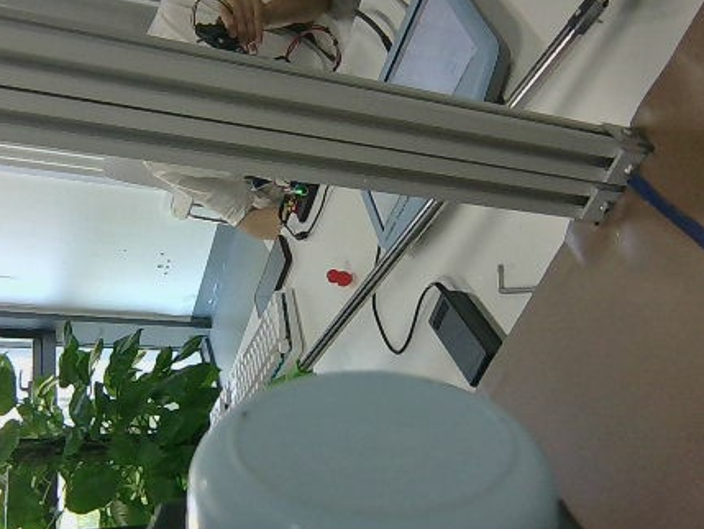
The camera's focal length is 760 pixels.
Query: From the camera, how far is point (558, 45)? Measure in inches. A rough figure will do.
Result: 27 inches.
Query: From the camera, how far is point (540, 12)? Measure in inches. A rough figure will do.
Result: 30 inches.
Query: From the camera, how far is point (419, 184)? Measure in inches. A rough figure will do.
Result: 19 inches.
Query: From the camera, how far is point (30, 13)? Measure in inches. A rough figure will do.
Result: 14 inches.
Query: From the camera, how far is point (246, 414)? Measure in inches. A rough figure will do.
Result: 5 inches.
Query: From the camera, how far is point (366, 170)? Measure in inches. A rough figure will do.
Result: 18 inches.
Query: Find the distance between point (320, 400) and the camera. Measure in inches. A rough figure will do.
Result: 5 inches.
